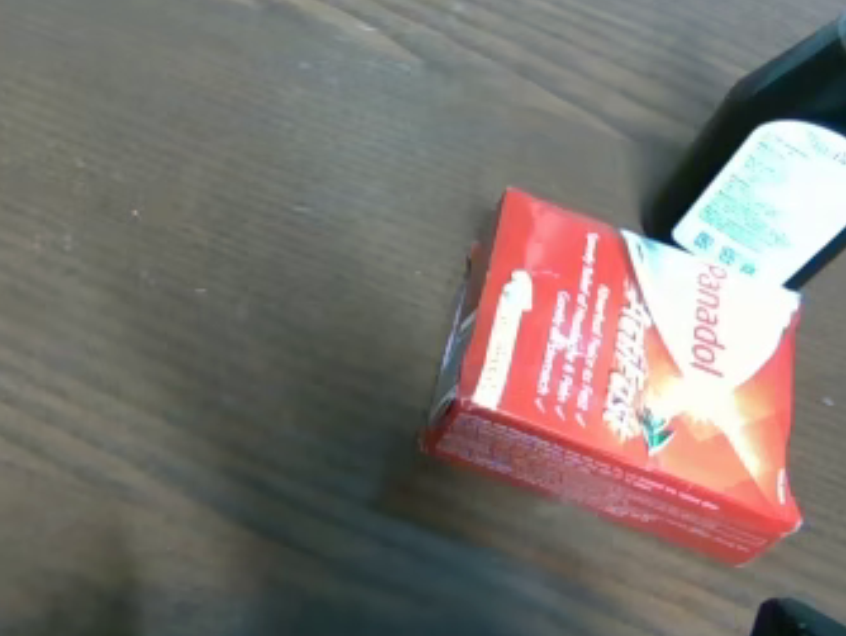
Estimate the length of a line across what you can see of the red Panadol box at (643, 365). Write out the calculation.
Real span ≈ 7.2 cm
Opposite edges: (591, 509), (684, 254)
Span in the image = √((684 − 591)² + (509 − 254)²) = 271 px
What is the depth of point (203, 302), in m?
0.224
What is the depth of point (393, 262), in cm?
24.2
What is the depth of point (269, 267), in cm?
23.4
